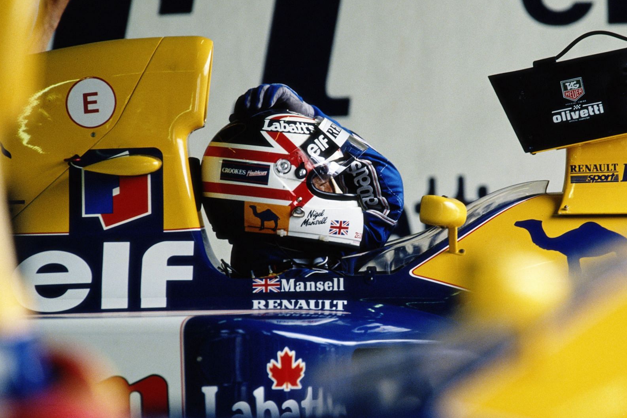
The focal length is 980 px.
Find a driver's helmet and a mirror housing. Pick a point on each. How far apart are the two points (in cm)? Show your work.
Driver's helmet: pixel (282, 180), depth ≈ 196.7 cm
Mirror housing: pixel (444, 216), depth ≈ 189.0 cm
Offset in the image plane ≈ 32.8 cm
Depth offset = 196.7 − 189.0 = 7.7 cm
Straight-line distance = √(offset in the image plane² + depth offset²) = √(32.8² + 7.7²) = 33.7 cm
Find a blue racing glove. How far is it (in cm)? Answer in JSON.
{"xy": [270, 101], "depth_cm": 204.8}
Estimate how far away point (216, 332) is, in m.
1.701
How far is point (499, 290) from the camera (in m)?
1.872
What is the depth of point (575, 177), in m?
1.949
